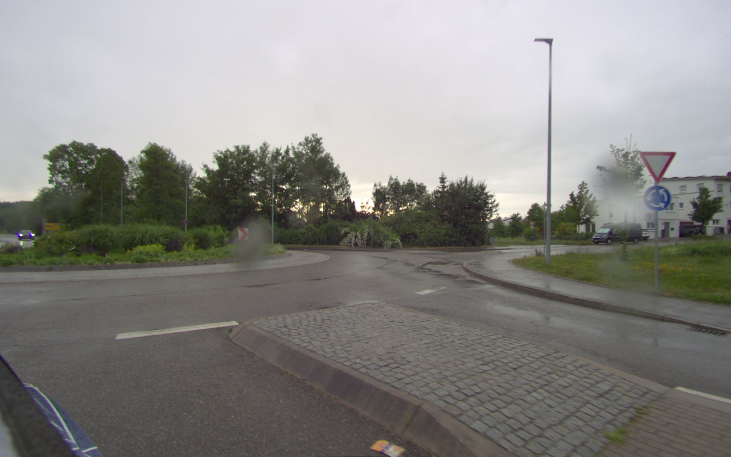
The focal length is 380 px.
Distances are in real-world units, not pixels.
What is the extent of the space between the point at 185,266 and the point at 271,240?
79.8ft

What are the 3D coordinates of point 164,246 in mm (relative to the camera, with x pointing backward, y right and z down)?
(-15758, -8099, 764)

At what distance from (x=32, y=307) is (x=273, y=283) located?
497 cm

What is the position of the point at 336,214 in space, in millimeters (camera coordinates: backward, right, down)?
(-43294, -2660, -1440)

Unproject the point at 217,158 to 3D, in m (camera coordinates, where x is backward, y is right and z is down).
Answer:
(-43.09, -16.17, -7.51)

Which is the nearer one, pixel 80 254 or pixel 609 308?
pixel 609 308

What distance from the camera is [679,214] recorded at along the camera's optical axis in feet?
183

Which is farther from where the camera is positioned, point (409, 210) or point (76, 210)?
point (76, 210)

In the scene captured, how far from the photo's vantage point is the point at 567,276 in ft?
38.2

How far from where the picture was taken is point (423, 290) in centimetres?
965

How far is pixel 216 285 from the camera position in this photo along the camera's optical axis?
981cm

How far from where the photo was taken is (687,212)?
6059 centimetres

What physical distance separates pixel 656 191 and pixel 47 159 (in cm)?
10104

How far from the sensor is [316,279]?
11.2 meters

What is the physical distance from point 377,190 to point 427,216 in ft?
33.9

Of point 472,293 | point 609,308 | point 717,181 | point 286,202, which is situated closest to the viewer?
point 609,308

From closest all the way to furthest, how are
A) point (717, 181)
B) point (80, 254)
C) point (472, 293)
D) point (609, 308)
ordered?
point (609, 308) → point (472, 293) → point (80, 254) → point (717, 181)

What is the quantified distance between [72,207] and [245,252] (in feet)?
257

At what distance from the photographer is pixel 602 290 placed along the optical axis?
952 centimetres

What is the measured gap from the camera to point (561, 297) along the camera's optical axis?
28.7 ft

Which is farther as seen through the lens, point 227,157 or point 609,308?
point 227,157

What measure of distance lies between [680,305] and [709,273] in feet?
16.5

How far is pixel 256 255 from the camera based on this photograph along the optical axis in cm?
1598
